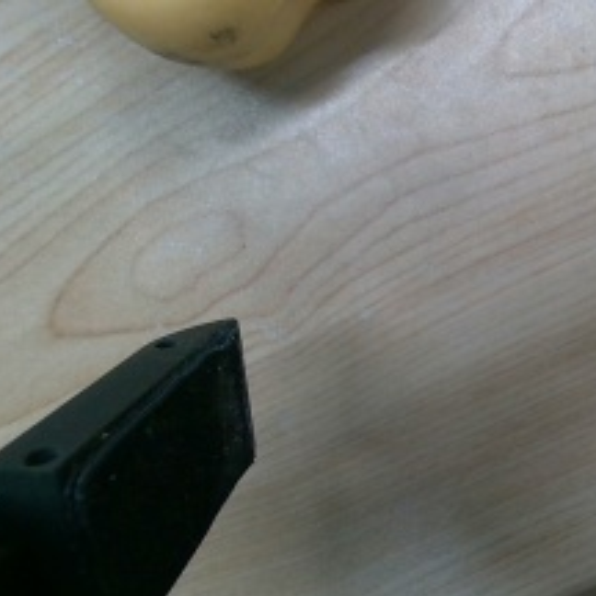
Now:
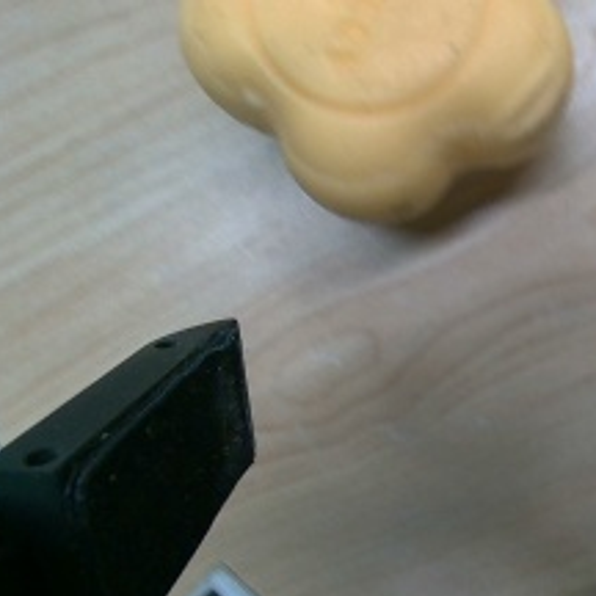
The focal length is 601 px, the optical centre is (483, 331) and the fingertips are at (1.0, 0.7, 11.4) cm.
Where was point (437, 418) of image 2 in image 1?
[314, 311]
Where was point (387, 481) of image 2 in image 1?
[273, 398]
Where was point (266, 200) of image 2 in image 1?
[100, 59]
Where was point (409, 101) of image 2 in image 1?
out of view
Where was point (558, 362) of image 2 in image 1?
[448, 242]
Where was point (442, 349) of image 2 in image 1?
[316, 230]
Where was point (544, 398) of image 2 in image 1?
[434, 284]
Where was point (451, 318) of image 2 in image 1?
[323, 194]
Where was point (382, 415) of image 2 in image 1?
[253, 310]
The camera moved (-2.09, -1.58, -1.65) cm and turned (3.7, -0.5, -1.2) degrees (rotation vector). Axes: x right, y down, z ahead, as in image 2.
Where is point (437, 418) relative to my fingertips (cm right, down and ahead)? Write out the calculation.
Same point in image 1: (314, 311)
Lens distortion: small
With the camera's turn undone = (314, 311) rotated by (-3.7, 0.5, 1.2) degrees = (320, 346)
Shift in x = 320 - 437 = -117 px
Pixels from centre = 320 - 483 = -163 px
Depth = (focal length * move right - pixels from centre * move ahead) / shift = (601 * (-2.09) - (-163) * (-1.65)) / (-117) = (-1256.09 - 268.95) / (-117) = -1525.04 / (-117) = 13.0 cm
Right of the camera = (x - centre x) * depth / focal length = (437 - 483) * 13.0 / 601 = -1.0 cm
Down from the camera = (y - centre y) * depth / focal length = (418 - 331) * 13.0 / 601 = 1.9 cm
Offset = (right, down, depth) - fingertips = (-1.0, 1.9, 13.0) - (1.0, 0.7, 11.4) = (-2.0, 1.2, 1.6) cm
Would the fingertips close on that exact spot? maybe
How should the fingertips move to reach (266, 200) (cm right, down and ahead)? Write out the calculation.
Same point in image 1: (100, 59)
Lens distortion: small
With the camera's turn undone = (100, 59) rotated by (-3.7, 0.5, 1.2) degrees = (123, 98)
Shift in x = 123 - 266 = -143 px
Pixels from centre = 123 - 483 = -360 px
Depth = (focal length * move right - pixels from centre * move ahead) / shift = (601 * (-2.09) - (-360) * (-1.65)) / (-143) = (-1256.09 - 594) / (-143) = -1850.09 / (-143) = 12.9 cm
Right of the camera = (x - centre x) * depth / focal length = (266 - 483) * 12.9 / 601 = -4.7 cm
Down from the camera = (y - centre y) * depth / focal length = (200 - 331) * 12.9 / 601 = -2.8 cm
Offset = (right, down, depth) - fingertips = (-4.7, -2.8, 12.9) - (1.0, 0.7, 11.4) = (-5.7, -3.5, 1.5) cm
Would the fingertips close on that exact spot? no
